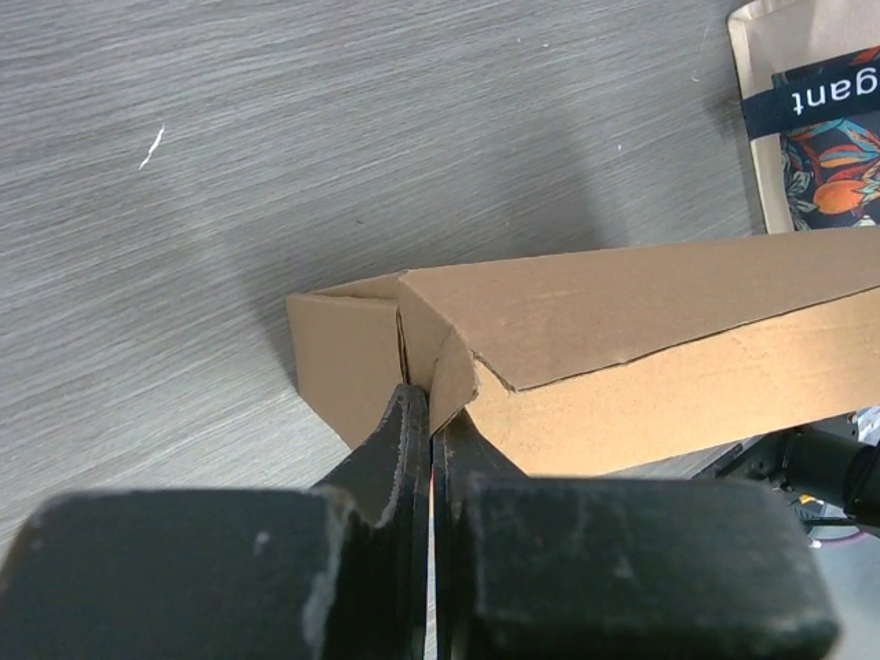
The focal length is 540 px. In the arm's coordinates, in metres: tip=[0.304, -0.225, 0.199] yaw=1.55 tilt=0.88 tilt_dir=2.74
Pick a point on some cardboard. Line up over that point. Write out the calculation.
Cardboard: at (607, 360)
Spot straight below the gripper: (365, 370)
Offset right in the picture ≈ 0.035 m
Offset up in the picture ≈ 0.012 m
Picture right, in the arm's axes = (cos(yaw), sin(yaw)) = (cos(1.55), sin(1.55)) = (0.021, 1.000)
Picture up, in the arm's axes = (-sin(yaw), cos(yaw)) = (-1.000, 0.021)
Move = offset right × picture right + offset up × picture up = 0.035 × (0.021, 1.000) + 0.012 × (-1.000, 0.021) = (-0.011, 0.035) m
Target = tip + move = (0.304, -0.225) + (-0.011, 0.035) = (0.293, -0.190) m
Length of the move = √((-0.011)² + 0.035²) = 0.037 m
Lined up already (within 0.02 m)? 0.037 ≥ 0.02, so no
